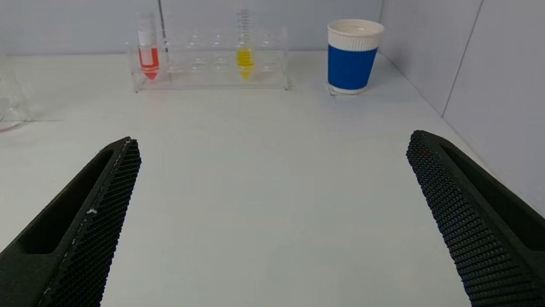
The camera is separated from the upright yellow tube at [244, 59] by 21 in.
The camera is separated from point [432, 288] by 11 in.
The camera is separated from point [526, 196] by 14 in.
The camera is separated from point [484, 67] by 16 in.
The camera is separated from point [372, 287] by 11 in.
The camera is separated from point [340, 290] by 10 in.
